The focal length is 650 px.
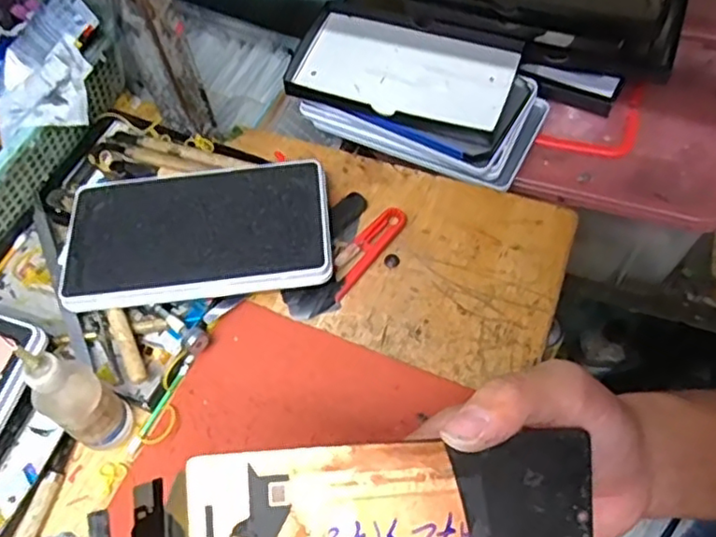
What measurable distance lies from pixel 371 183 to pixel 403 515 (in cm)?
29.8

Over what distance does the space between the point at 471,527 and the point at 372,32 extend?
0.436m

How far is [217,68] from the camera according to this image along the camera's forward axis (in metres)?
0.686

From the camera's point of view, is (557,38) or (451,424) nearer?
(451,424)

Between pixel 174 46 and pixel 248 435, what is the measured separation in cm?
26.6

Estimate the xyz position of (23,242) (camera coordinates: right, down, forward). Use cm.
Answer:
(-24.8, -1.9, 48.3)

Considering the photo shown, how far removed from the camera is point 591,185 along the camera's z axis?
519mm

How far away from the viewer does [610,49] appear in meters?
0.505

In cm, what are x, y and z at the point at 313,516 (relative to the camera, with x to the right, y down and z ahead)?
(-1.7, 9.4, 24.4)

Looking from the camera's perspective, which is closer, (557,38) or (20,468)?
(20,468)

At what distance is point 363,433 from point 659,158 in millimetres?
336

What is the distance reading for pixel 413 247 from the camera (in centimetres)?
47.0

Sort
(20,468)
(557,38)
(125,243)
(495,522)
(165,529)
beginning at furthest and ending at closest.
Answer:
(557,38)
(125,243)
(20,468)
(495,522)
(165,529)

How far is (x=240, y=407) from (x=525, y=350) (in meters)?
0.190

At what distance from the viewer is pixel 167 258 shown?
0.445 meters

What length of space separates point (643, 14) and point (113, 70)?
1.336 feet

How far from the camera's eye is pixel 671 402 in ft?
1.026

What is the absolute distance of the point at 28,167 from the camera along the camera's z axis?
18.55 inches

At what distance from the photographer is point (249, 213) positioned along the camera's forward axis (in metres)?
0.464

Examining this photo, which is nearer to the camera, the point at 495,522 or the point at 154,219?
the point at 495,522

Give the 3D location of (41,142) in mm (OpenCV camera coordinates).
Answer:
(-231, -92, 478)

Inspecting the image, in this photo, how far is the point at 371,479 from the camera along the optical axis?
0.246 meters

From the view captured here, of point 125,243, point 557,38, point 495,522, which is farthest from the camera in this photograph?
point 557,38
